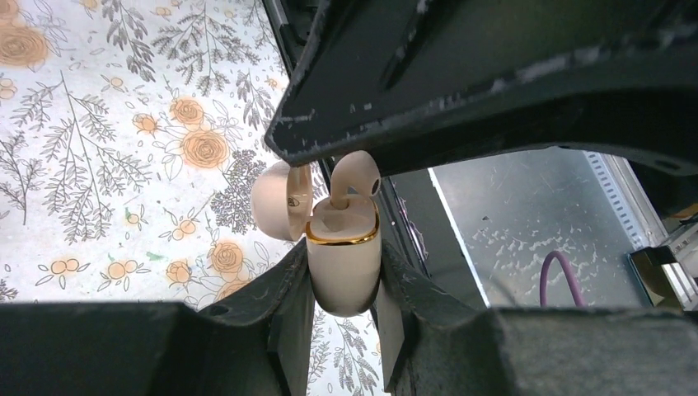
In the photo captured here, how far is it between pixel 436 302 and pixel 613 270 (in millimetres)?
583

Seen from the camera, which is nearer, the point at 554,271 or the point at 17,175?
the point at 17,175

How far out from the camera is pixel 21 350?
0.031 m

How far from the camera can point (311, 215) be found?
11.1cm

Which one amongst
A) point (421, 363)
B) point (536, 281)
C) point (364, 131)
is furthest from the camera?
point (536, 281)

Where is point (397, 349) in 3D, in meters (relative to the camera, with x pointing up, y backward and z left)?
(-0.034, -0.079, -0.011)

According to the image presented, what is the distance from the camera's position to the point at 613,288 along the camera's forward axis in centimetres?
50.4

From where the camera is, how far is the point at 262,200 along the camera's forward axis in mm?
99

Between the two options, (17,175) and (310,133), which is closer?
(310,133)

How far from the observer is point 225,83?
1.209 feet

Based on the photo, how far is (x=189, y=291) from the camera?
28.8 centimetres

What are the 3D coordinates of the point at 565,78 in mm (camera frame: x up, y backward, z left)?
(21, -62, -38)

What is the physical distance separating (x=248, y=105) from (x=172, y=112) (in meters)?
0.073

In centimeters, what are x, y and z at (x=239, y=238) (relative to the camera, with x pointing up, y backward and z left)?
(-3.6, -32.0, 9.9)

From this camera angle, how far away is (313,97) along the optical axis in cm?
9.1

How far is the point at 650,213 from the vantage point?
614 mm

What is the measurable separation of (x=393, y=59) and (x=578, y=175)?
608 mm

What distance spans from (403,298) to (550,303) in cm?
45.1

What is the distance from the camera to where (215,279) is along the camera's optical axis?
0.300 meters

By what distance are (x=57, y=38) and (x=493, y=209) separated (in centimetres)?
49.6

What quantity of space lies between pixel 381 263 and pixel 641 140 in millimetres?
90

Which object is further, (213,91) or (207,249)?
(213,91)

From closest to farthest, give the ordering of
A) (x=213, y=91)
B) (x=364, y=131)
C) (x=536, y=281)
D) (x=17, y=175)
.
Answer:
(x=364, y=131) < (x=17, y=175) < (x=213, y=91) < (x=536, y=281)
